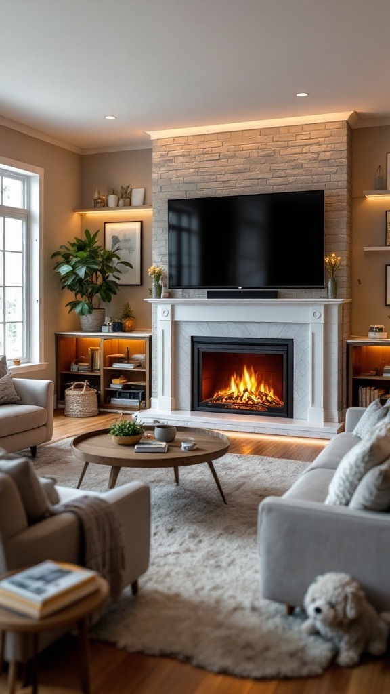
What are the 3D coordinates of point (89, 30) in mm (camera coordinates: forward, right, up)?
(4180, -703, 2109)

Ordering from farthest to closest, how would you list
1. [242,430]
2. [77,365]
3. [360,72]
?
[77,365], [242,430], [360,72]

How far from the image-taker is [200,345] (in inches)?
259

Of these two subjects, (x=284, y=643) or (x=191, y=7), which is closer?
(x=284, y=643)

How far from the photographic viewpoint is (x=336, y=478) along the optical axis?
2.55 meters

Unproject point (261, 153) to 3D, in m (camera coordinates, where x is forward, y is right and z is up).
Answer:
(6.24, 0.67, 1.93)

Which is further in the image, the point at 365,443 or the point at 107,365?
the point at 107,365

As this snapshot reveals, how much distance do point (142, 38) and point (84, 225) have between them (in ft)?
11.7

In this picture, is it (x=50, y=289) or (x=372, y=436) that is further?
(x=50, y=289)

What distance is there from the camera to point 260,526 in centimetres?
246

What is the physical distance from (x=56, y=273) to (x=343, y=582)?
5623 millimetres

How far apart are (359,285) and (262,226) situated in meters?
1.16

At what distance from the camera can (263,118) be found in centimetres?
614

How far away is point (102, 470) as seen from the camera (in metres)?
4.70

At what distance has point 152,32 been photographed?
13.8ft

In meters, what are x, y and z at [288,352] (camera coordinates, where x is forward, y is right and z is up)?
(6.19, 0.92, -0.05)

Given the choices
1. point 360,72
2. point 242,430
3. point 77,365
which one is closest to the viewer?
point 360,72

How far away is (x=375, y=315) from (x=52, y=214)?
3.71 m

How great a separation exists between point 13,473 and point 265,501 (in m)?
0.97

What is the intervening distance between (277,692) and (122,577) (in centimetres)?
74

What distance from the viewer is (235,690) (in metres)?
2.06

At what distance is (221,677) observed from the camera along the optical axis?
2131 mm

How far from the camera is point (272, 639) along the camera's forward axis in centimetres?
231
